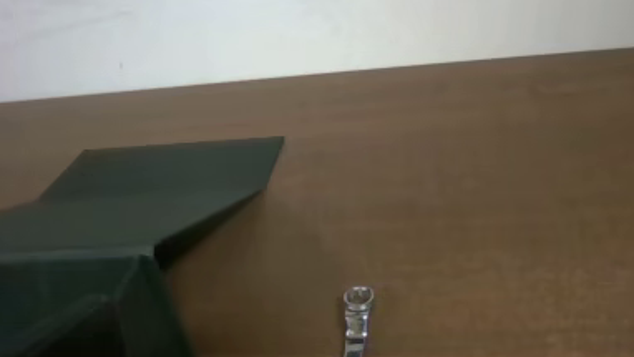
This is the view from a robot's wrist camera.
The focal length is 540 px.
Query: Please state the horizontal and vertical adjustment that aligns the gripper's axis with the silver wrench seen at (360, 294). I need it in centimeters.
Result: Left 1.3cm; down 15.5cm
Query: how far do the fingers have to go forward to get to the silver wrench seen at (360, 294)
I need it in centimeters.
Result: Roughly 18.2cm
